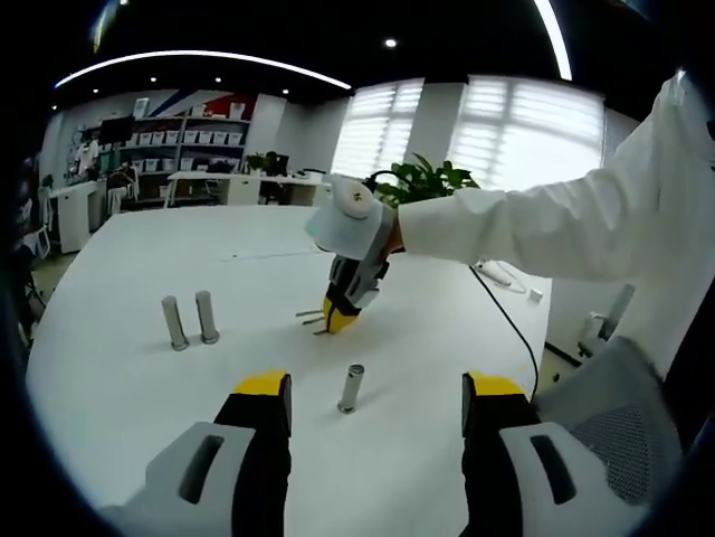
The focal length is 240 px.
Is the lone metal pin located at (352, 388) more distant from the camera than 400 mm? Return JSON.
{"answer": false}
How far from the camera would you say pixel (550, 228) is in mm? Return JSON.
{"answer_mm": 190}
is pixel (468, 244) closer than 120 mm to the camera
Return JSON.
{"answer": false}
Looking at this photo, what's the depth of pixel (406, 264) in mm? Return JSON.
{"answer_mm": 682}
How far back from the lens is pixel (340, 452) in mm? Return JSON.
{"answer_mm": 165}
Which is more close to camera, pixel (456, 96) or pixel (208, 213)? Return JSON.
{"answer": "pixel (208, 213)"}
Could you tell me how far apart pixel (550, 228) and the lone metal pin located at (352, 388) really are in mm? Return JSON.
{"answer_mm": 251}
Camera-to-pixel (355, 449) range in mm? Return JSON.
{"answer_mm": 172}
